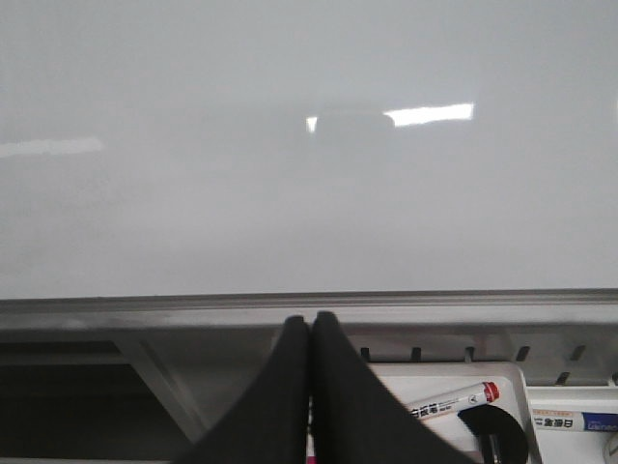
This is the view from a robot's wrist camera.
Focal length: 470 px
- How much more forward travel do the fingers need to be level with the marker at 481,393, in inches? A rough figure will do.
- About 8 inches.
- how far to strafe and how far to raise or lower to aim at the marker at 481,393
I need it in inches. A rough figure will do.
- Right 5 inches, down 7 inches.
